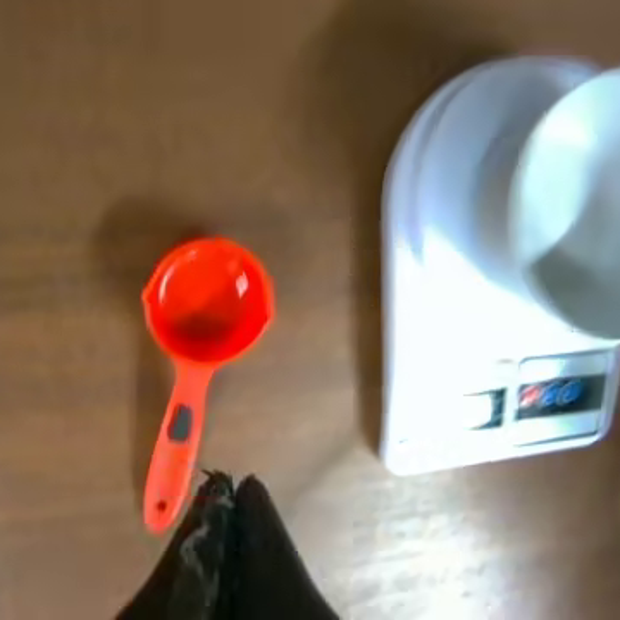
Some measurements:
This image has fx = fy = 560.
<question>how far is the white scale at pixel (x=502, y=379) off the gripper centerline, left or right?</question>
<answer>0.15 metres right</answer>
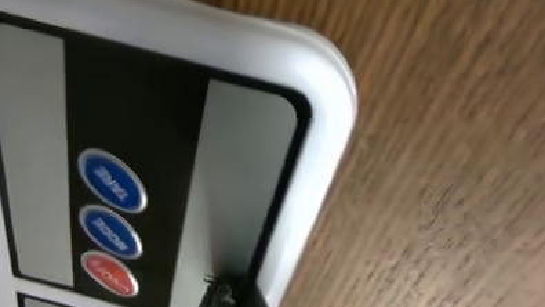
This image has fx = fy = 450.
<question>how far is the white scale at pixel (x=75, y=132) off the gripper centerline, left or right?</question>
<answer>0.03 metres left</answer>
